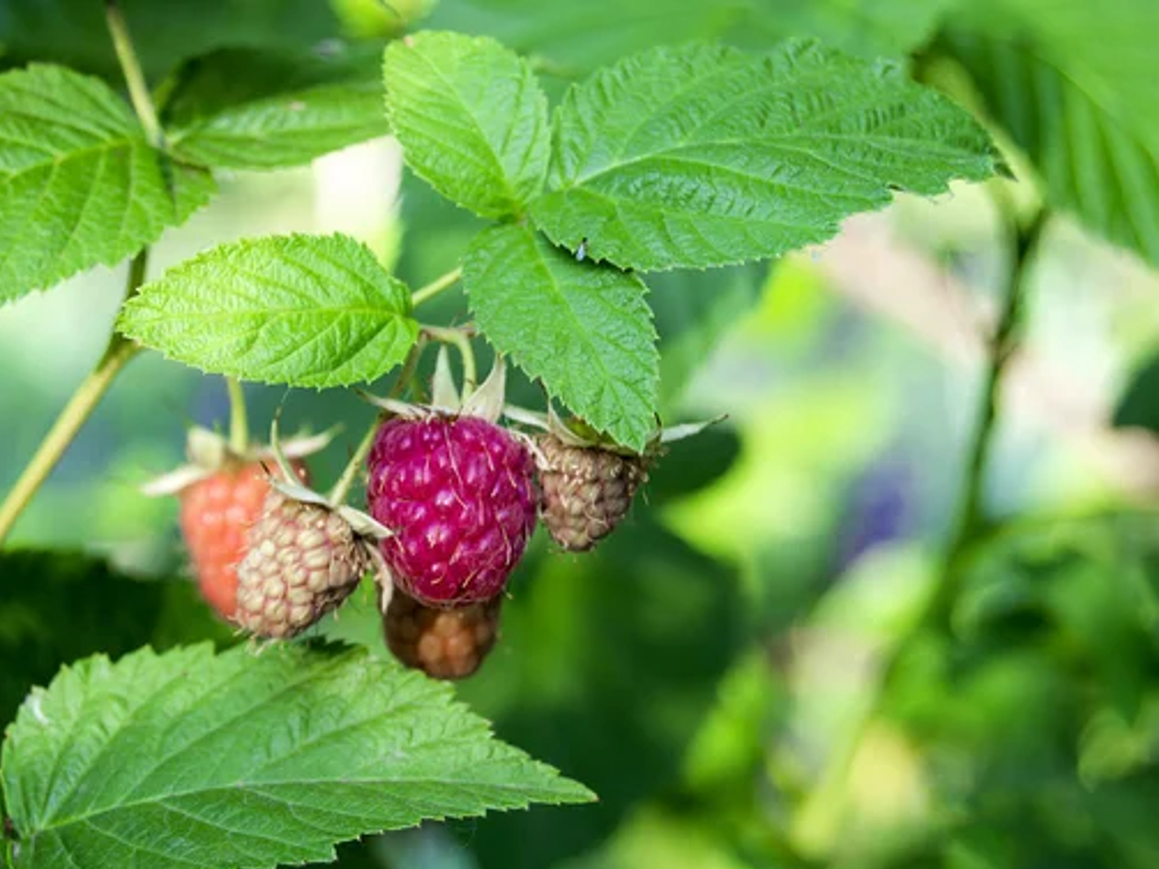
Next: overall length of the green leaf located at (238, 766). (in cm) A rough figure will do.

6

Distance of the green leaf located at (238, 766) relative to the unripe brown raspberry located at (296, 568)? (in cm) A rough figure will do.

2

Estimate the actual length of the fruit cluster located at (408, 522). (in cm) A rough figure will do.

5

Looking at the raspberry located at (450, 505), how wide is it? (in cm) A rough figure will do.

2

